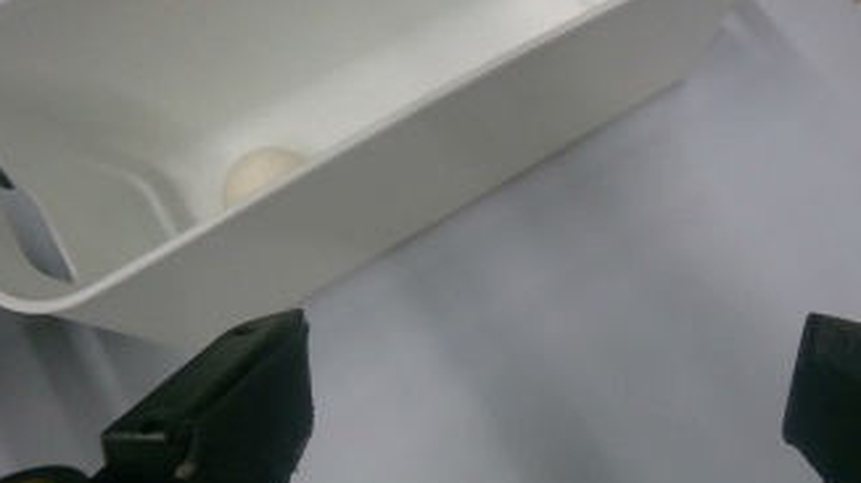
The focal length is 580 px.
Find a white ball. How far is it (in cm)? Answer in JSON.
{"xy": [262, 164], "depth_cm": 21.4}
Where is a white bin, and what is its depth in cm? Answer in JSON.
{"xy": [310, 67], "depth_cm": 25.1}
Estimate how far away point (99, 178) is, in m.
0.23
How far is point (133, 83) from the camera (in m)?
0.21
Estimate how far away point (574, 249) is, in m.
0.25
